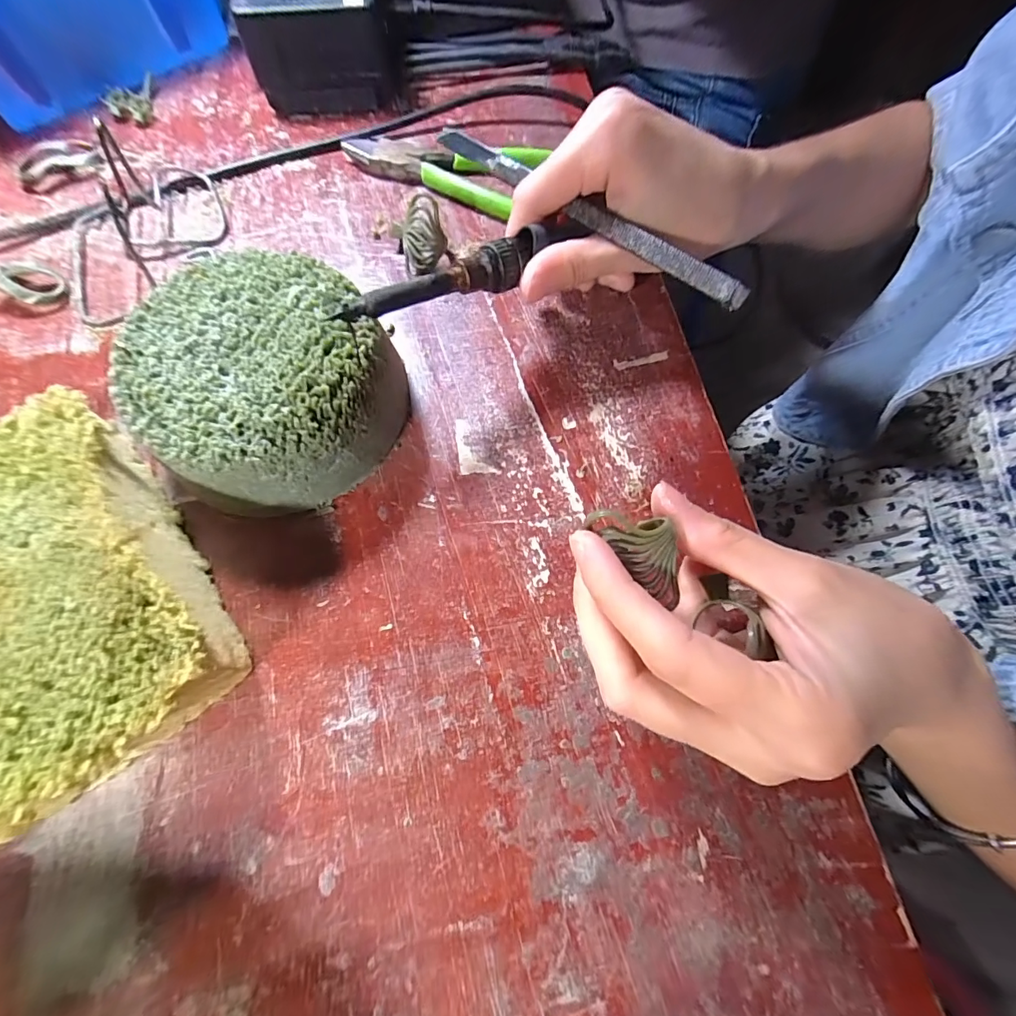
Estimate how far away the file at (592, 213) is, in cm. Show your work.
Edges: (440, 132), (744, 302)
Physical span ≈ 14.8 cm
Span in pixels = √((744 - 440)² + (302 - 132)²) = 348 px
Focal length ≈ 450 px
Depth = focal length · physical span / span in pixels = 450 · 14.8 / 348 = 19.1 cm
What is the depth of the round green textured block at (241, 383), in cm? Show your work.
Edges: (109, 381), (409, 381)
Physical span ≈ 12.8 cm
Span in pixels = 409 - 109 = 300 px
Depth = focal length · physical span / span in pixels = 450 · 12.8 / 300 = 19.2 cm
